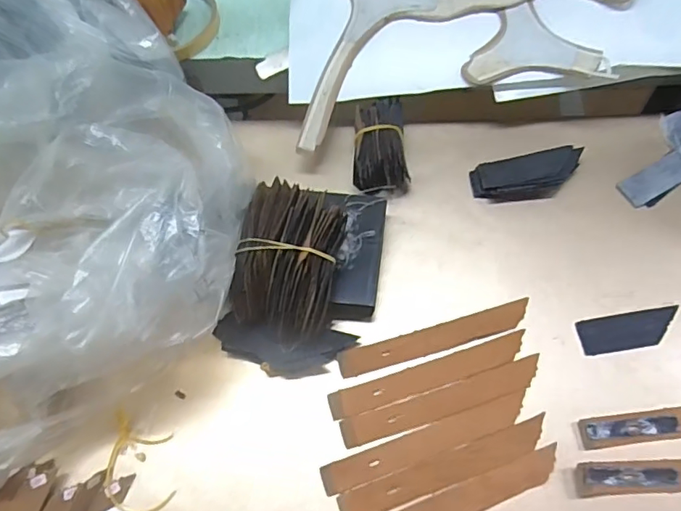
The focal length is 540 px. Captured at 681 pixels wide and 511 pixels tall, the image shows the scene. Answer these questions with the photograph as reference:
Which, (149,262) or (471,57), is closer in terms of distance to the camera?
(149,262)

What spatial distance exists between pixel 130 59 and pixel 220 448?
0.25m

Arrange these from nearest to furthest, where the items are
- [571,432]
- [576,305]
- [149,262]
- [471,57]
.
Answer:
[149,262] → [571,432] → [576,305] → [471,57]

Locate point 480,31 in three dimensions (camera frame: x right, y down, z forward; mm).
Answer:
(104, -166, 394)

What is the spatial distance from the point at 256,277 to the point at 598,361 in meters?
0.21

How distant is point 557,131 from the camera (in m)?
0.39

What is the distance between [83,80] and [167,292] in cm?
13.4

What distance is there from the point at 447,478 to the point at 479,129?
248mm

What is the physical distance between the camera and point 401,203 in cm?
38.3

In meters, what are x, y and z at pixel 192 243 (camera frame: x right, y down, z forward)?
(-0.079, -0.006, 0.289)

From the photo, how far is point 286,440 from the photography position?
31.7 cm

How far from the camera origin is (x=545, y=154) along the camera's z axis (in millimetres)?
384

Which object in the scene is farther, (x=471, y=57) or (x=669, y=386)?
(x=471, y=57)

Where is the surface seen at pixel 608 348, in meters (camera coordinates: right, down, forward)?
(0.166, 0.057, 0.327)

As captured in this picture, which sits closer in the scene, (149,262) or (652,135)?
(149,262)

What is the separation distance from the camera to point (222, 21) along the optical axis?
1.394 ft

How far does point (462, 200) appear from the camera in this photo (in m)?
0.38

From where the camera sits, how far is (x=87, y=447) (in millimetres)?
324

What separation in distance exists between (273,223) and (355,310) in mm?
78

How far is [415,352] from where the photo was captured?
0.33 metres

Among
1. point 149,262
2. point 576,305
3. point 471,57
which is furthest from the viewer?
point 471,57

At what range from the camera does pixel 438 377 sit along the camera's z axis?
1.070 ft

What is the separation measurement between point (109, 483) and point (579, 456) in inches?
10.52
